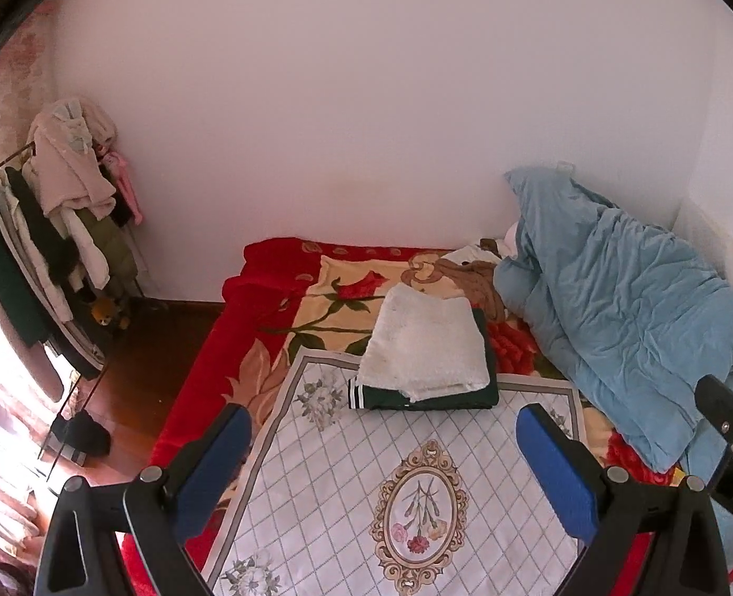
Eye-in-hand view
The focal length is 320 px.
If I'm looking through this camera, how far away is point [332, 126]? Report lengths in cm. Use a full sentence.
Point [332, 126] lies at roughly 110.4 cm from the camera.
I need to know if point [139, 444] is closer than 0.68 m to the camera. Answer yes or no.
No
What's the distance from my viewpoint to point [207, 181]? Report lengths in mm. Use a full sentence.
The distance between the lens and point [207, 181] is 1280 mm.
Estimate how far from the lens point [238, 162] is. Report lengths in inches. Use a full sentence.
Point [238, 162] appears at a camera distance of 48.0 in.
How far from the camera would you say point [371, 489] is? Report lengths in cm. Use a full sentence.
The range from the camera to point [371, 489] is 64.5 cm.
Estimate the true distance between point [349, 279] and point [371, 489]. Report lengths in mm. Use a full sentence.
The actual distance between point [349, 279] and point [371, 489] is close to 801 mm.
